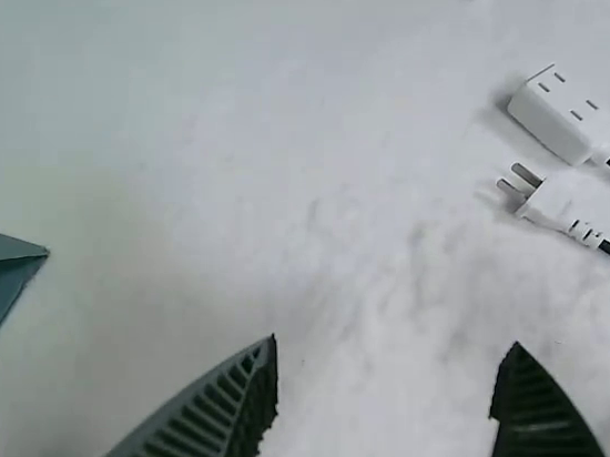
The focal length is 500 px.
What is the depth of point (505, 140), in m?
0.26
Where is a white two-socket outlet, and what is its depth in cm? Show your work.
Location: (563, 117)
Edge pixels: (526, 82), (608, 157)
Size in pixels = sqrt((608 - 526)^2 + (157 - 82)^2) = 111 px
Physical size ≈ 5.4 cm
Distance from the camera = focal length * physical size / size in pixels = 500 * 5.4 / 111 = 24.3 cm
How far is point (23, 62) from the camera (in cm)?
29.2
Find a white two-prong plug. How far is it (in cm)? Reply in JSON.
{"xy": [544, 200], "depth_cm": 23.1}
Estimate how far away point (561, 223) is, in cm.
23.0
